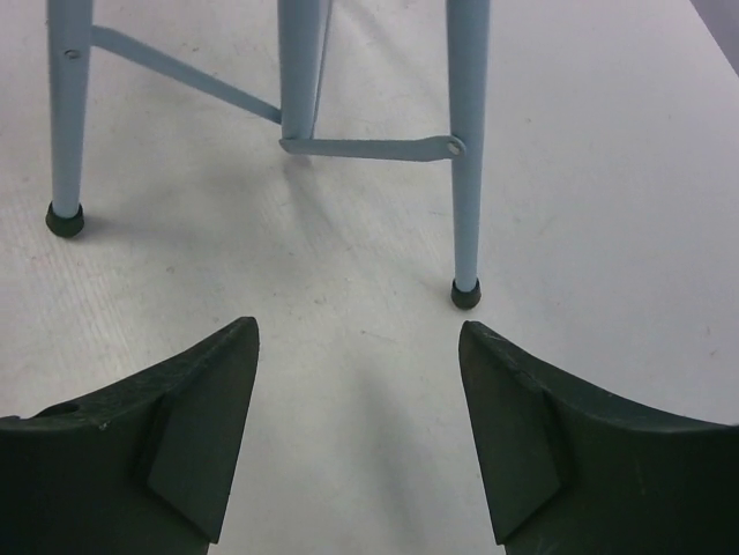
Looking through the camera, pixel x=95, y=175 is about 294 millimetres away.
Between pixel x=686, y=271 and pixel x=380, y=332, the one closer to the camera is pixel x=380, y=332.
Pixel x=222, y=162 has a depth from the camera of 309 millimetres.
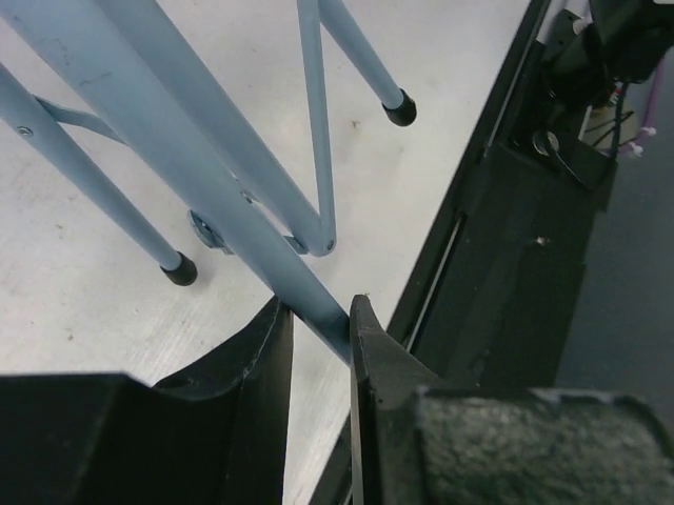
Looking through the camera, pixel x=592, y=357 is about 389 millimetres away.
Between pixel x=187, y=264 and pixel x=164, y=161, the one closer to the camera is pixel x=164, y=161.
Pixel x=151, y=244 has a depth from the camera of 251 millimetres.
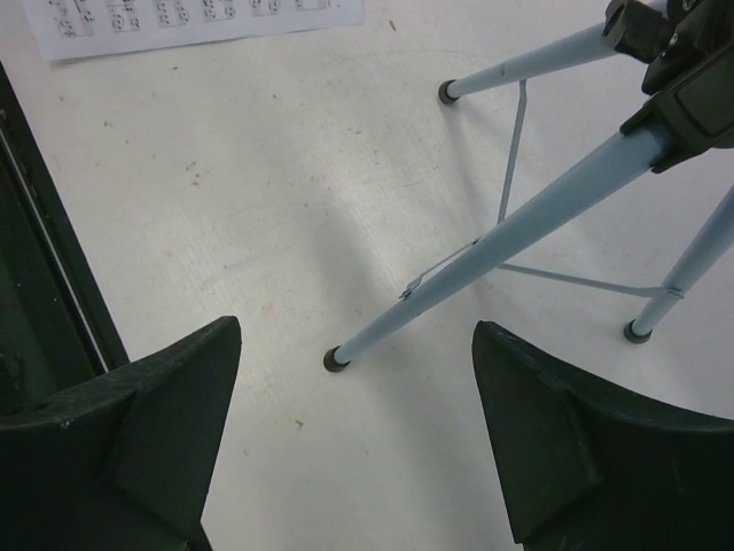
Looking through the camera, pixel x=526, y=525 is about 100 millimetres away.
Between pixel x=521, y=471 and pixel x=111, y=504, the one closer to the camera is pixel x=111, y=504.
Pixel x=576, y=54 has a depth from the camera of 196 millimetres.
